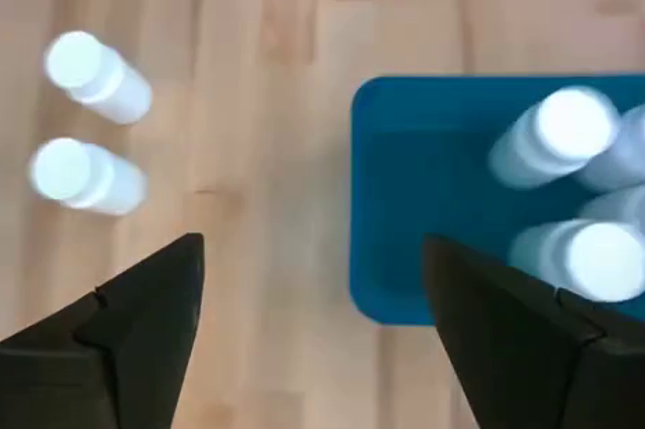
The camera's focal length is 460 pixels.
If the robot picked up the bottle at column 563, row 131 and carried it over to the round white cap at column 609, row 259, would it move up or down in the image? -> down
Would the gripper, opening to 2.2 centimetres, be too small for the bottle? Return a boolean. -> True
